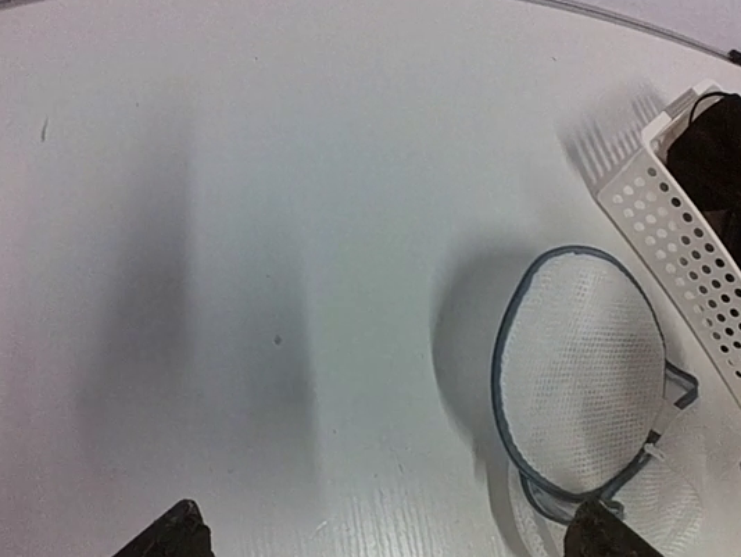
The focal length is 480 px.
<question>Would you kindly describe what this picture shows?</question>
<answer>A white mesh item with a grey-blue rim lies on a pale surface, next to a white basket with holes that has something dark inside it.</answer>
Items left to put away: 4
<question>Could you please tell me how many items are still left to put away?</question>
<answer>There are 4 items left to put away.</answer>
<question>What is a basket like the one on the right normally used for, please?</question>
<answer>Storing and carrying small items</answer>
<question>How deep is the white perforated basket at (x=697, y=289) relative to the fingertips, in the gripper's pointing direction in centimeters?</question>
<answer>24.4 cm</answer>
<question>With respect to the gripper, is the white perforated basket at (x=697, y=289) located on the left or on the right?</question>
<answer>Right</answer>
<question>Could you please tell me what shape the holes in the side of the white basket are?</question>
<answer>Small and round</answer>
